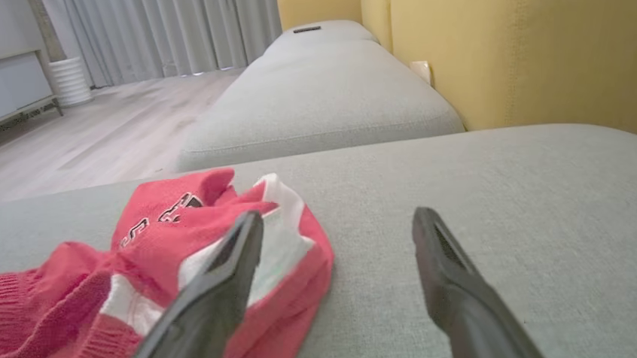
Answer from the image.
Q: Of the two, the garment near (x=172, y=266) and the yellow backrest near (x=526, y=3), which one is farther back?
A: The yellow backrest.
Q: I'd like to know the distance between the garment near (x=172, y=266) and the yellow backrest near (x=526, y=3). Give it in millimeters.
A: 591mm.
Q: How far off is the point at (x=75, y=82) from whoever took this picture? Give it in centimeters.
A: 320.6cm.
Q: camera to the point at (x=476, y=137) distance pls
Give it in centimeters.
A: 46.1cm.
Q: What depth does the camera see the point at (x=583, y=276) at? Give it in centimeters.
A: 22.8cm.
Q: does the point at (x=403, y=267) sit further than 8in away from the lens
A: Yes.
